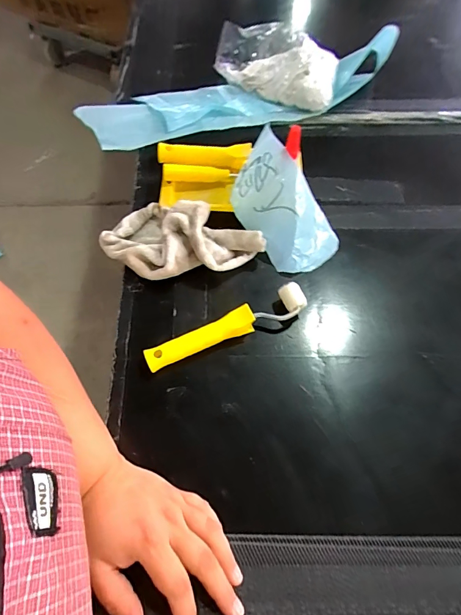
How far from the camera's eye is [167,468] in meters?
0.389

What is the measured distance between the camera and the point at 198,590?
0.315m

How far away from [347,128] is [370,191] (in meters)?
0.130

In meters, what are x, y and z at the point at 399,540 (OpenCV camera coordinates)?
(0.159, 0.219, 0.353)

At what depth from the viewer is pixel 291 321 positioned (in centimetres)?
46.2

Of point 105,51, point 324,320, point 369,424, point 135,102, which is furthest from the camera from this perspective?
point 105,51

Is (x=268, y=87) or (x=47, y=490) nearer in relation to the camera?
(x=47, y=490)

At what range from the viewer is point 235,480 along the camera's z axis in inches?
15.26

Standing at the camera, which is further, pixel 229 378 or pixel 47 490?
pixel 229 378

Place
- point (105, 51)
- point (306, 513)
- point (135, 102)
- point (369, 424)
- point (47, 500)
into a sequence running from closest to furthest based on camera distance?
point (47, 500), point (306, 513), point (369, 424), point (135, 102), point (105, 51)

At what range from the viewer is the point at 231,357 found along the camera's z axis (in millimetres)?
441

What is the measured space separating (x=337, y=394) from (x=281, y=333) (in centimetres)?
9.5

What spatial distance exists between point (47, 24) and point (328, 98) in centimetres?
170.2

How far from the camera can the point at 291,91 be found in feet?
2.035

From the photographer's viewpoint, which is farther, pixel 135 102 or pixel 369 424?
pixel 135 102

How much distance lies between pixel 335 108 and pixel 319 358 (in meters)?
0.444

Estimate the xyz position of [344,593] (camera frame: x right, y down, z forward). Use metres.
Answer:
(0.098, 0.247, 0.323)

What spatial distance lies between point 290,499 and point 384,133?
0.581 metres

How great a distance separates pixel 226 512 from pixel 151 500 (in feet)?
0.287

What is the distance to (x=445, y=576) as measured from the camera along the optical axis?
330mm

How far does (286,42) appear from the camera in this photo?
2.016 ft

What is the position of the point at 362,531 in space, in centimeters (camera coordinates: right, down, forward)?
(12.8, 21.7, 36.3)

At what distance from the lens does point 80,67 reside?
71.24 inches
